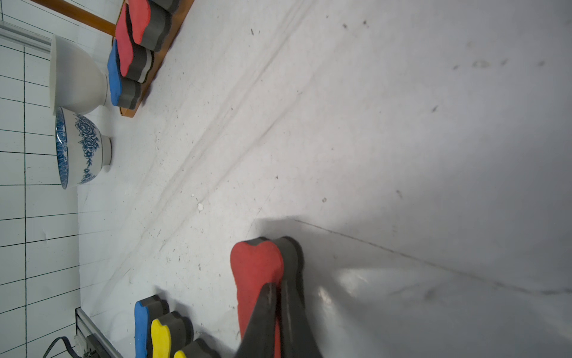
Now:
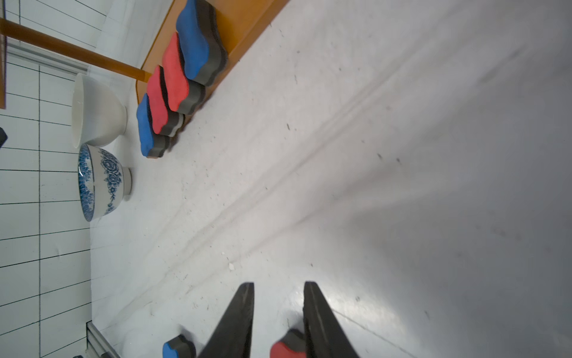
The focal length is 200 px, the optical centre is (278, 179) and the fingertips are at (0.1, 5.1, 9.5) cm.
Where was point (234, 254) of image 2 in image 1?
[203, 191]
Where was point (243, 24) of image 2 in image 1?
out of view
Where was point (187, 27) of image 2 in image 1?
out of view
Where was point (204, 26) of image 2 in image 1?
out of view
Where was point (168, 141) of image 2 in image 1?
[139, 89]
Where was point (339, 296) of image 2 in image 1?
[305, 203]
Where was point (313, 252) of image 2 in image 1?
[278, 162]
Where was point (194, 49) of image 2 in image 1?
out of view
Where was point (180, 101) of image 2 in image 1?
[144, 30]
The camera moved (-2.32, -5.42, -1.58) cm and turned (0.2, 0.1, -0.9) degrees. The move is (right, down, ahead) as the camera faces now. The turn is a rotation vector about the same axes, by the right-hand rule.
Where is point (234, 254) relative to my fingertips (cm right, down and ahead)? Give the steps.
Same point in image 1: (203, 191)
Lens distortion: small, but non-square pixels can throw off triangulation
Depth by eye ≈ 18.3 cm
Right of the camera ≈ -4.0 cm
Down from the camera ≈ 6.3 cm
Offset = (right, down, depth) - fingertips = (-4.0, 6.3, 18.3) - (0.1, 5.1, 9.5) = (-4.1, 1.2, 8.8) cm
Between the fingers? no
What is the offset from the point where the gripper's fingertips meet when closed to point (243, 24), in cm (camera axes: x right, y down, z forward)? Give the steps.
Same point in image 1: out of view, so can't triangulate
Depth by eye ≈ 16.7 cm
Right of the camera ≈ -2.9 cm
Down from the camera ≈ -12.1 cm
Offset = (right, down, depth) - fingertips = (-2.9, -12.1, 16.7) - (0.1, 5.1, 9.5) = (-3.0, -17.2, 7.2) cm
Between the fingers? no
